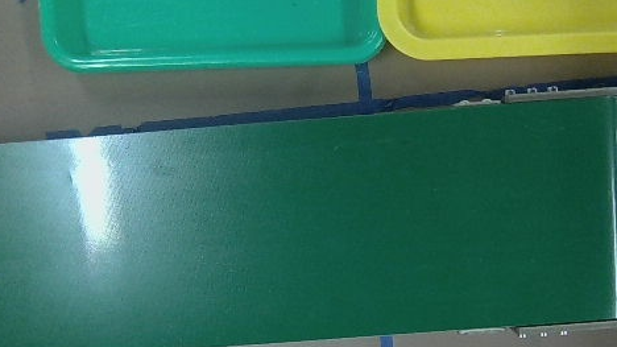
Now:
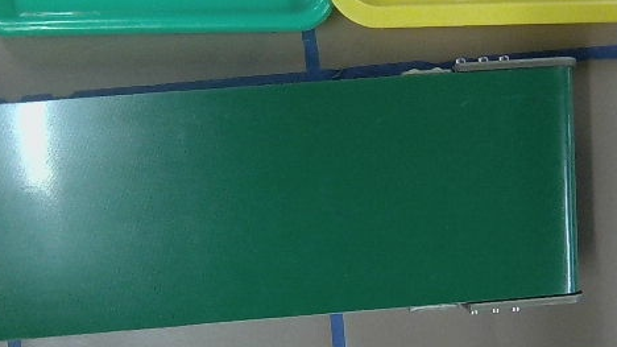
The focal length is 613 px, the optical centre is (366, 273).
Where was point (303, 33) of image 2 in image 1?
[357, 66]
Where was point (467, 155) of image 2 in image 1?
[516, 183]
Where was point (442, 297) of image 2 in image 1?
[490, 321]
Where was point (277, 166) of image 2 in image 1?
[332, 195]
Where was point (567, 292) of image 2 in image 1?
[615, 316]
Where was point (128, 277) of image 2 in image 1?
[192, 300]
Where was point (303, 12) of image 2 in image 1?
[357, 46]
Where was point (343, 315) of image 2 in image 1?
[392, 337]
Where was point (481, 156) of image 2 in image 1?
[530, 184]
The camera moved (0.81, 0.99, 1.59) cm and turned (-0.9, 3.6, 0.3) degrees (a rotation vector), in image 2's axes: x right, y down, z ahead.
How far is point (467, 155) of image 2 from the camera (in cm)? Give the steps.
In image 1: (516, 183)
Lens distortion: small
Without the rotation = (516, 183) rotated by (0.9, -3.6, -0.3) degrees = (476, 174)
Shift in y = 174 - 155 = 19 px
Pixels from centre = 174 - 273 = -99 px
Depth = (focal length × move down - pixels from centre × move ahead) / shift = (613 × 0.99 - (-99) × 1.59) / 19 = (606.87 - (-157.41)) / 19 = 764.28 / 19 = 40.2 cm
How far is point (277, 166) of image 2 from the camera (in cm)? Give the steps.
In image 1: (332, 195)
Lens distortion: small
Without the rotation = (332, 195) rotated by (0.9, -3.6, -0.3) degrees = (293, 185)
Shift in y = 185 - 166 = 19 px
Pixels from centre = 185 - 273 = -88 px
Depth = (focal length × move down - pixels from centre × move ahead) / shift = (613 × 0.99 - (-88) × 1.59) / 19 = (606.87 - (-139.92)) / 19 = 746.79 / 19 = 39.3 cm
